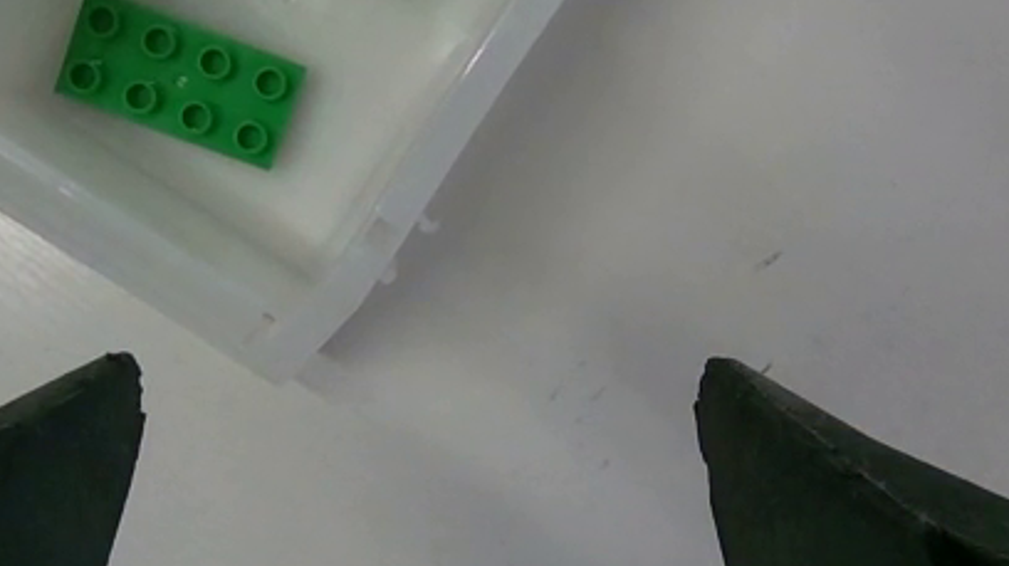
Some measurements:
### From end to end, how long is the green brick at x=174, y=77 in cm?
6.3 centimeters.

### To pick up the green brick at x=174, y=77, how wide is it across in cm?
3.1 centimeters.

